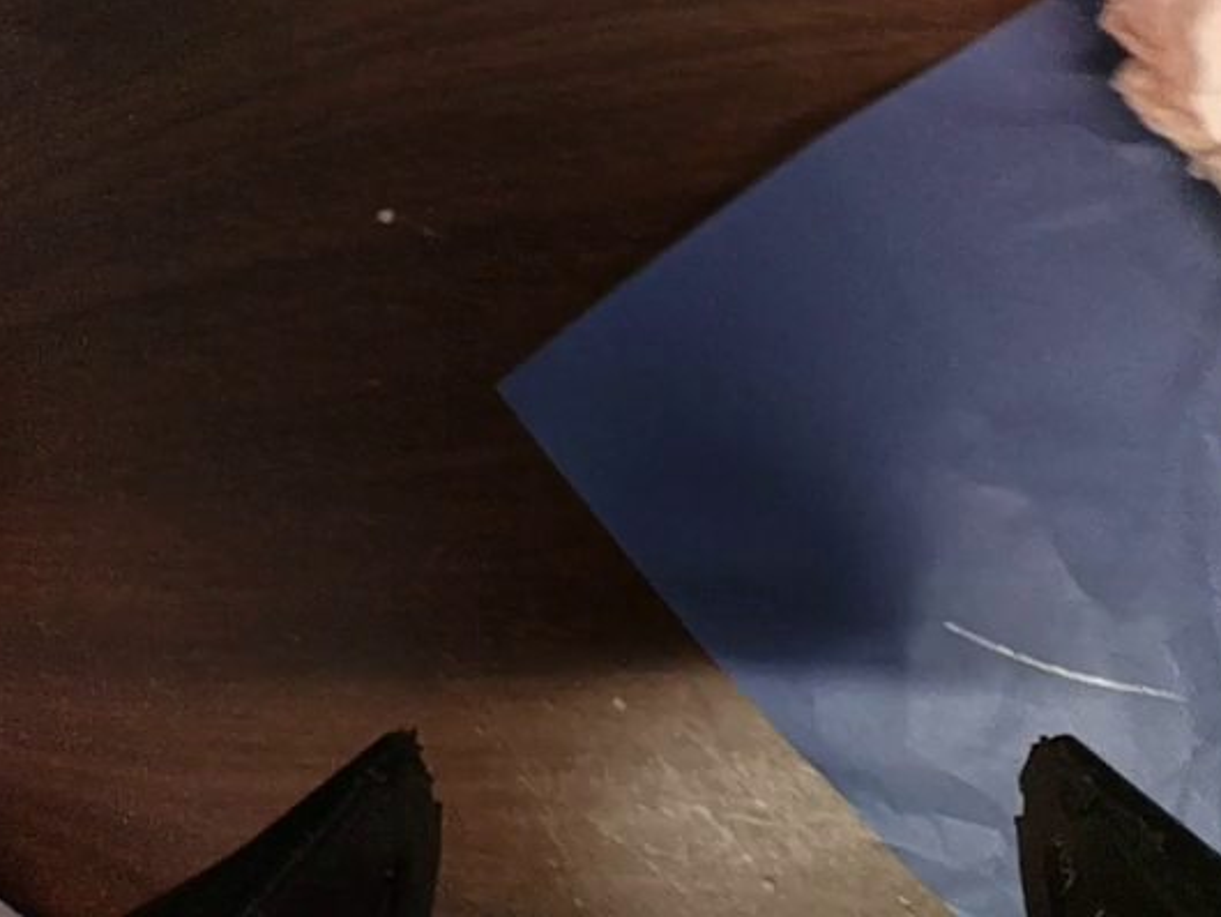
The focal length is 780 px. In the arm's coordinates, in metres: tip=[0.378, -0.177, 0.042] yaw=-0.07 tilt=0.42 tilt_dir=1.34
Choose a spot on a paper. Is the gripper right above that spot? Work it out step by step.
Paper: pixel (901, 422)
Going straight down, the gripper lands at: (715, 697)
Gap right in the image ≈ 0.029 m
Gap up in the image ≈ 0.047 m
Image right, in the arm's axes = (cos(yaw), sin(yaw)) = (cos(-0.07), sin(-0.07)) = (0.998, -0.070)
Image up, in the arm's axes = (-sin(yaw), cos(yaw)) = (0.070, 0.998)
Move = gap right × image right + gap up × image up = 0.029 × (0.998, -0.070) + 0.047 × (0.070, 0.998) = (0.032, 0.045) m
New position = tip + move = (0.378, -0.177) + (0.032, 0.045) = (0.410, -0.132) m
Distance to move = √(0.032² + 0.045²) = 0.055 m
Lined up (within 0.02 m)? 0.055 ≥ 0.02, so no
